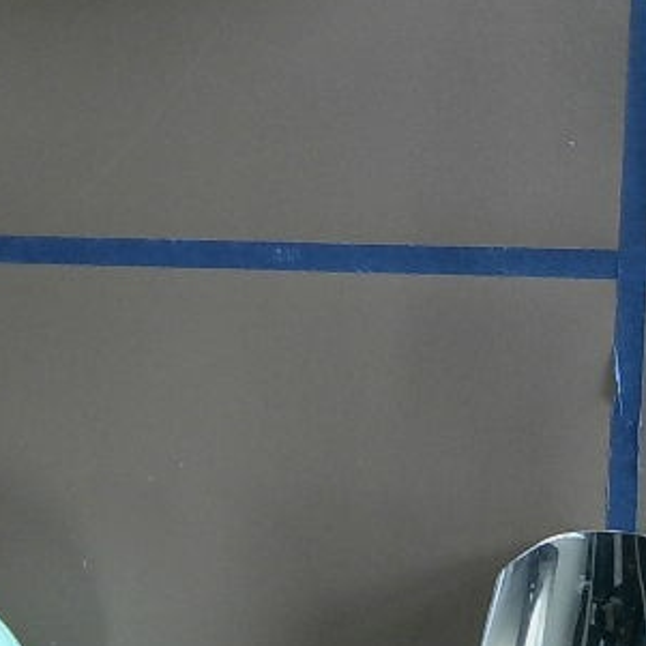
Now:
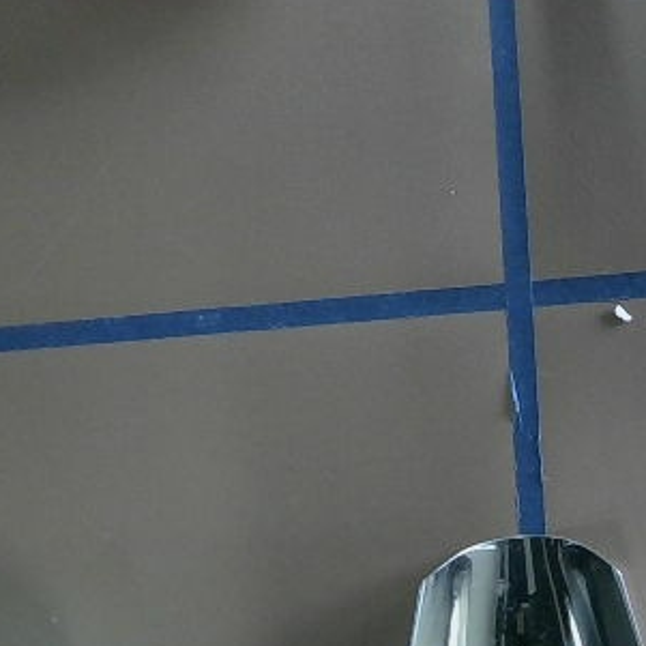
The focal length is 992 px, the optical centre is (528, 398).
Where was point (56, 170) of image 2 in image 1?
[134, 71]
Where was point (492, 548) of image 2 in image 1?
[579, 540]
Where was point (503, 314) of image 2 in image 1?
[613, 284]
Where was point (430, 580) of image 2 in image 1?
[510, 567]
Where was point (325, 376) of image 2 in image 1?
[409, 330]
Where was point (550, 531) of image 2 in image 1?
[641, 528]
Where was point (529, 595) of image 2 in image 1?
[617, 592]
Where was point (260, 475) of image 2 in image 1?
[327, 431]
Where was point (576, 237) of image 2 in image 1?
out of view
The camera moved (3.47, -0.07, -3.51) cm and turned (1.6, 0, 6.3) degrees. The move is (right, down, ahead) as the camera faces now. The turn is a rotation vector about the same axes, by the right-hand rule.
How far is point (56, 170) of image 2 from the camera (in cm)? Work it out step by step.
Match in image 1: (134, 71)
Lens distortion: small
With the camera's turn undone = (134, 71) rotated by (-1.6, 0, -6.3) degrees = (105, 146)
Parallax in x = 105 - 56 = 49 px
Pixels from centre = 105 - 528 = -423 px
Depth = (focal length * move right - pixels from centre * move ahead) / parallax = (992 * 3.47 - (-423) * (-3.51)) / 49 = (3442.24 - 1484.73) / 49 = 1957.51 / 49 = 39.9 cm
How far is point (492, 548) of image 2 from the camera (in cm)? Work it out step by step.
Match in image 1: (579, 540)
Lens distortion: small
With the camera's turn undone = (579, 540) rotated by (-1.6, 0, -6.3) degrees = (596, 562)
Parallax in x = 596 - 492 = 104 px
Pixels from centre = 596 - 528 = 68 px
Depth = (focal length * move right - pixels from centre * move ahead) / parallax = (992 * 3.47 - 68 * (-3.51)) / 104 = (3442.24 - (-238.68)) / 104 = 3680.92 / 104 = 35.4 cm
